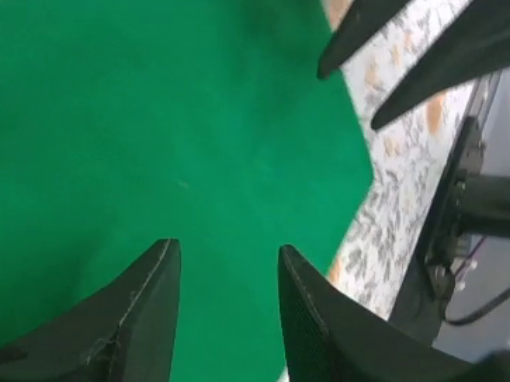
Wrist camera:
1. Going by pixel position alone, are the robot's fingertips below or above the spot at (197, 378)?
above
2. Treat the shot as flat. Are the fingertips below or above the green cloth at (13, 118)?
below
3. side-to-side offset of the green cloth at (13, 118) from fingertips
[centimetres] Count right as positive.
-5.7
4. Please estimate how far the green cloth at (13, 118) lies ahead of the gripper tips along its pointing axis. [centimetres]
2.7
